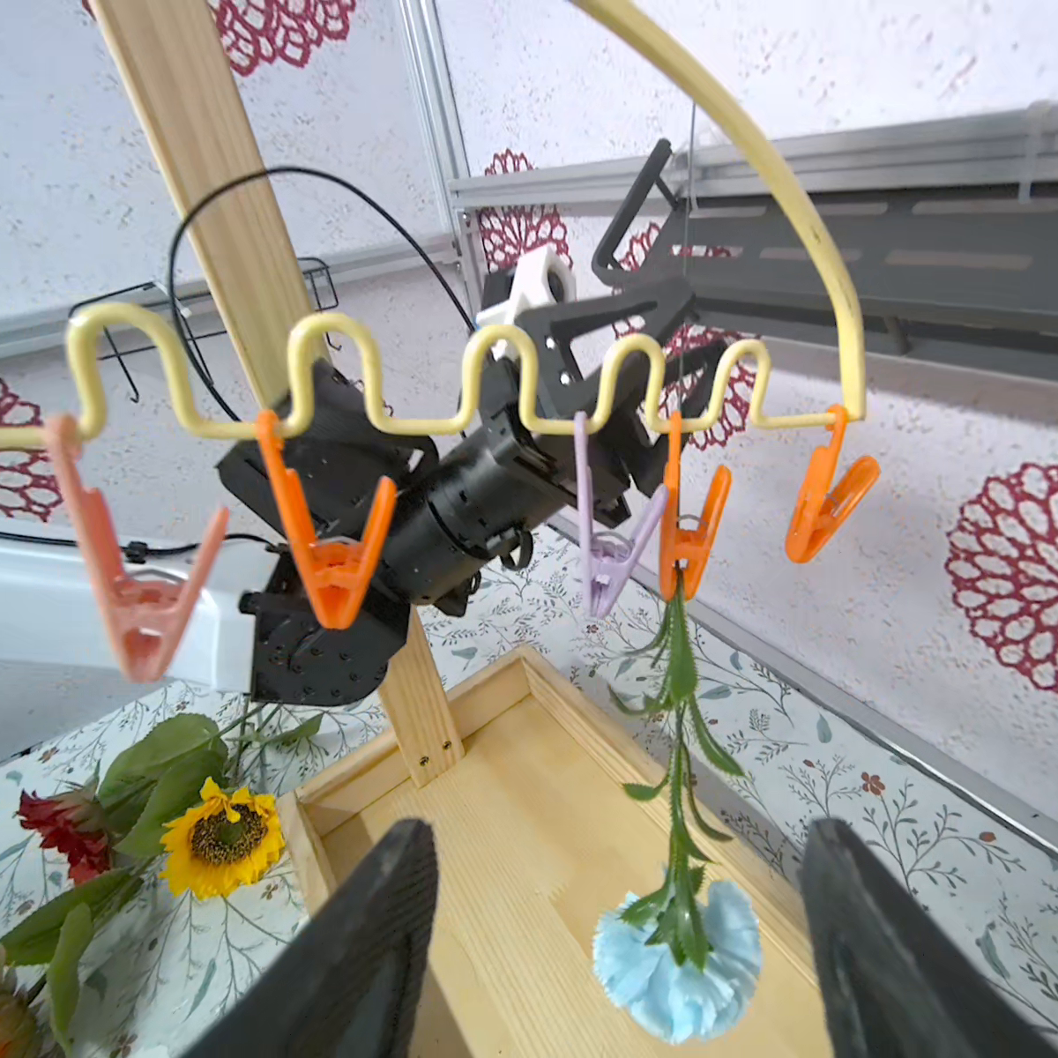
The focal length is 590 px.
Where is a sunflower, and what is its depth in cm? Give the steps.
Pixel: (222, 843)
Edges: (187, 813), (259, 879)
Apparent size = √((259 − 187)² + (879 − 813)²) = 98 px
True size ≈ 7.5 cm
Distance = focal length × true size ÷ apparent size = 590 × 7.5 ÷ 98 = 45.2 cm
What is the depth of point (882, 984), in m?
0.072
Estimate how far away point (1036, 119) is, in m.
0.288
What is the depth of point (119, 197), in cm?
59.5
